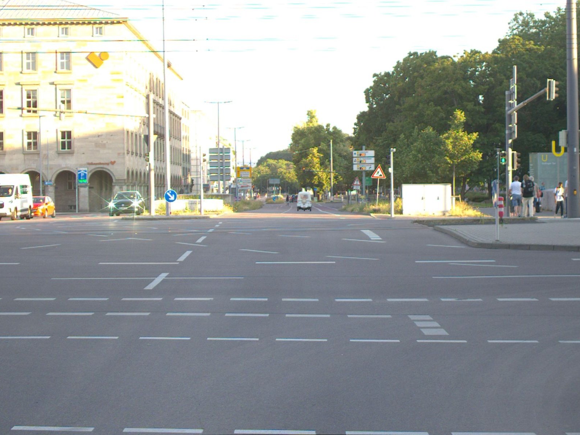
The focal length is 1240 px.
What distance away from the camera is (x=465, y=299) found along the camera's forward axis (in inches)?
648

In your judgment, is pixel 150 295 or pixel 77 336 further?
pixel 150 295

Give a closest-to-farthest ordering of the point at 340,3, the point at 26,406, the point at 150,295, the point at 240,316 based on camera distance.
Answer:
the point at 26,406 < the point at 240,316 < the point at 150,295 < the point at 340,3

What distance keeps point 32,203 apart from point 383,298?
57.5 metres

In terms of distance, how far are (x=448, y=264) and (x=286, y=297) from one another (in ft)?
20.3

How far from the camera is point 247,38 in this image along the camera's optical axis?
35866 millimetres

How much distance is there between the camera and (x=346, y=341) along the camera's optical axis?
12.3m

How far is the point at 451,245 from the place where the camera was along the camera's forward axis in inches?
1065

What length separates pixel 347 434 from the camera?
796 centimetres

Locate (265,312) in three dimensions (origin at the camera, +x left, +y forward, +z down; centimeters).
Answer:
(29, 1504, 114)

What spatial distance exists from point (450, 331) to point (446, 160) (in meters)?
61.7

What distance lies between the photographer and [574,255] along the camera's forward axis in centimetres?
2397

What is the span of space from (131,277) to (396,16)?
21.2 m

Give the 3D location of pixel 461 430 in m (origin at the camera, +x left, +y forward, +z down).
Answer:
(-1.12, 8.09, 1.37)

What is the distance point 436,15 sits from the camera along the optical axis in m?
38.9

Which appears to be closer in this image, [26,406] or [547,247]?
[26,406]

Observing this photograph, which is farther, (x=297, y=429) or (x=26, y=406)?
(x=26, y=406)

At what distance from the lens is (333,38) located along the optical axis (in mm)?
35984

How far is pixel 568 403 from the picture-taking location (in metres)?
9.13

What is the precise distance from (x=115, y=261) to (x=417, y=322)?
10.5m

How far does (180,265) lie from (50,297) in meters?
5.98

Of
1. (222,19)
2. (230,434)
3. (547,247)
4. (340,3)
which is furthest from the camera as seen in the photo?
(222,19)

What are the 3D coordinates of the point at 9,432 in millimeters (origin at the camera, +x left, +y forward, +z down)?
(1766, 7834, 1344)
